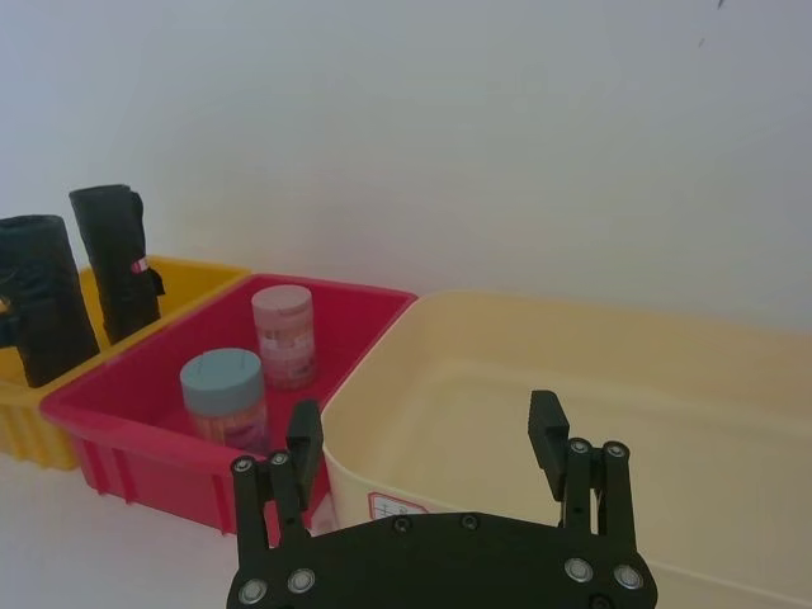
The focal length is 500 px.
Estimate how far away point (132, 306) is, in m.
0.452
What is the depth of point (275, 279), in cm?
48.3
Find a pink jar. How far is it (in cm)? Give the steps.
Pixel: (283, 307)
Edges: (280, 285), (291, 389)
Span in pixels = √((291 - 280)² + (389 - 285)²) = 105 px
Real span ≈ 8.9 cm
Depth = focal length × real span / span in pixels = 500 × 8.9 / 105 = 42.4 cm
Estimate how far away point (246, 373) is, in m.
0.309
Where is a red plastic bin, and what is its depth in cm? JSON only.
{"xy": [114, 443], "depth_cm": 27.9}
